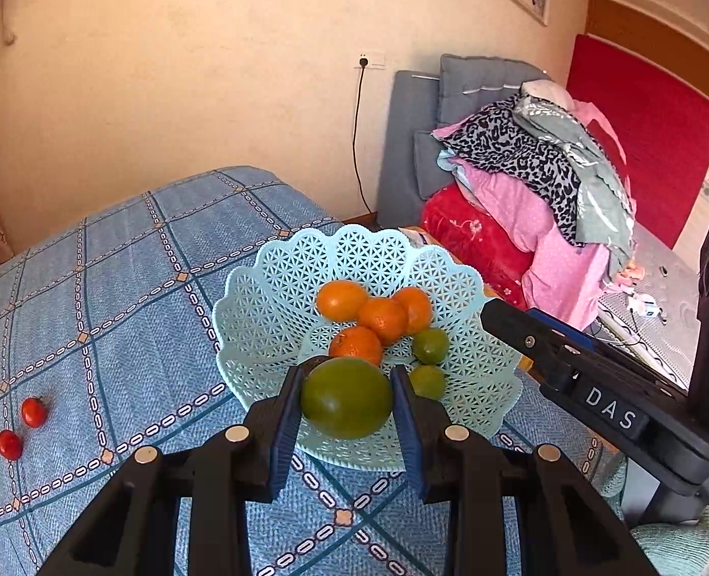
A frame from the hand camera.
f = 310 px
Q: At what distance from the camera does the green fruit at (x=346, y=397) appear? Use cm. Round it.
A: 10
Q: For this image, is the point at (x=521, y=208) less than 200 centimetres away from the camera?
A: Yes.
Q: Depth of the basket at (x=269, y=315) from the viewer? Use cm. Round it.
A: 24
